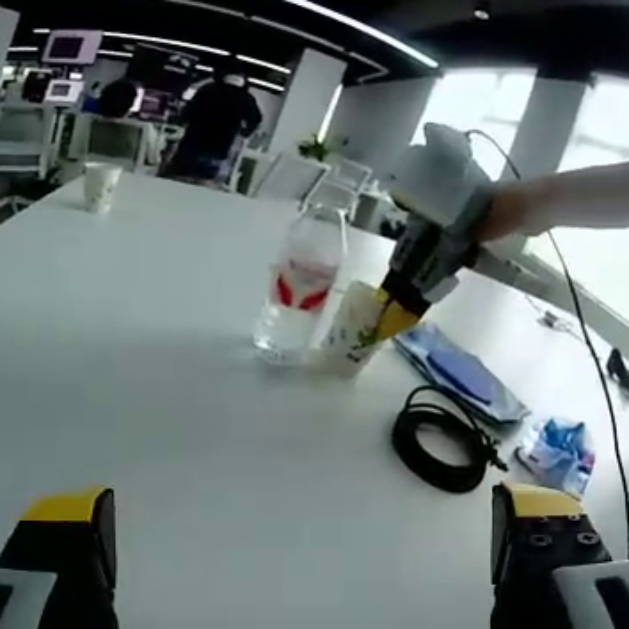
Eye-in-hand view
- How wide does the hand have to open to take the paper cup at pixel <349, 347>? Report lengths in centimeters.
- 5 centimeters
